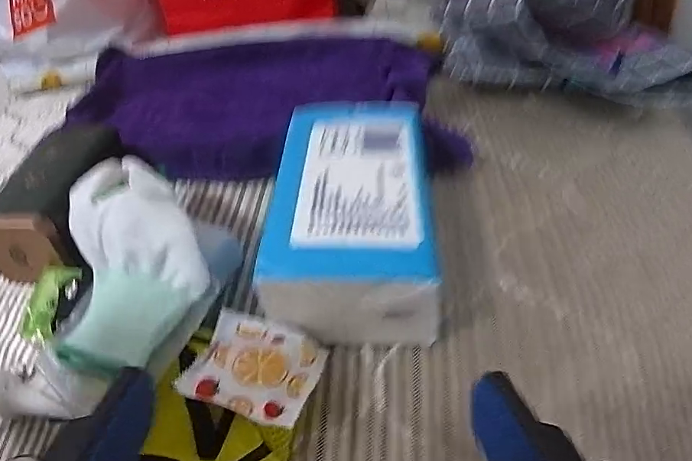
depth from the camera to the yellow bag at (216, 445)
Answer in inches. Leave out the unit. 8.2
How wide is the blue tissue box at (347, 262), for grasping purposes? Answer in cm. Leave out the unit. 8.6
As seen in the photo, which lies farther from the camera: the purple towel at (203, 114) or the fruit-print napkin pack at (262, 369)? purple towel
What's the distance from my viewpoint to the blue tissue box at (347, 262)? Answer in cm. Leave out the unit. 22.2
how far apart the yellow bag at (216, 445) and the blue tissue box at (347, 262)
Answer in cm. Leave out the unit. 10.8
